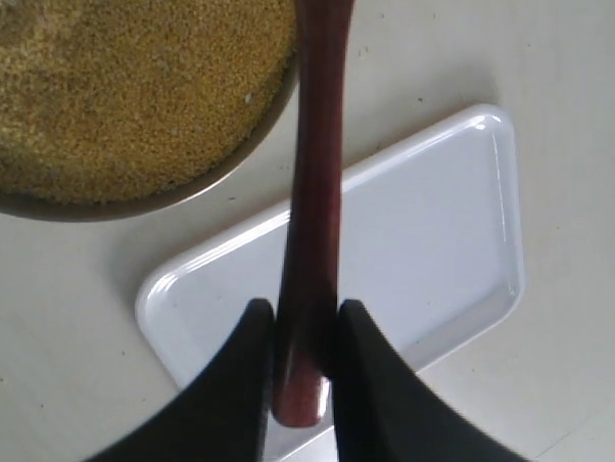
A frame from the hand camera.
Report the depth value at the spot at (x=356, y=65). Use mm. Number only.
274
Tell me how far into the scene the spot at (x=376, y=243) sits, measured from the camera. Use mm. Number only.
339
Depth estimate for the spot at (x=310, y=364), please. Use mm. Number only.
109
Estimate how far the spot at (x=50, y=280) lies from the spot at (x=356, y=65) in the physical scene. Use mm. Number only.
196
